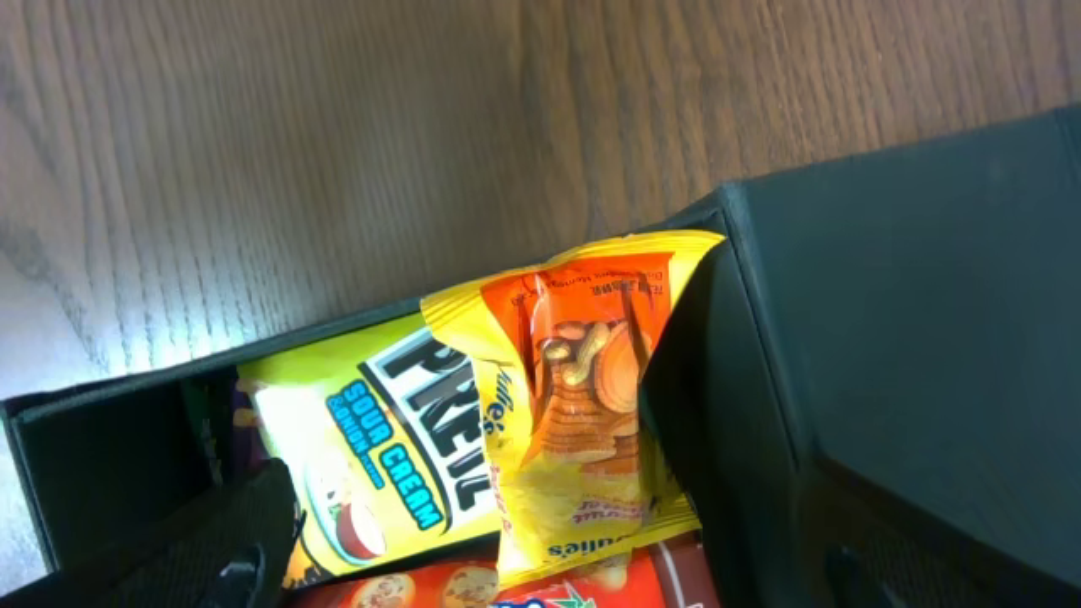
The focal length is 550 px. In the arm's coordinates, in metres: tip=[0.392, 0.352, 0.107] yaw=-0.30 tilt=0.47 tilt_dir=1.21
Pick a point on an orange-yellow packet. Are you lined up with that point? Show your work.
Orange-yellow packet: at (553, 323)
Where the gripper would land: (530, 449)
Offset right in the image ≈ 0.005 m
Offset up in the image ≈ 0.032 m
Image right, in the arm's axes = (cos(yaw), sin(yaw)) = (cos(-0.30), sin(-0.30)) = (0.955, -0.296)
Image up, in the arm's axes = (-sin(yaw), cos(yaw)) = (0.296, 0.955)
Move = offset right × image right + offset up × image up = 0.005 × (0.955, -0.296) + 0.032 × (0.296, 0.955) = (0.014, 0.029) m
Goal = tip + move = (0.392, 0.352) + (0.014, 0.029) = (0.406, 0.381) m
Distance to move = √(0.014² + 0.029²) = 0.032 m
Lined up (within 0.02 m)? 0.032 ≥ 0.02, so no
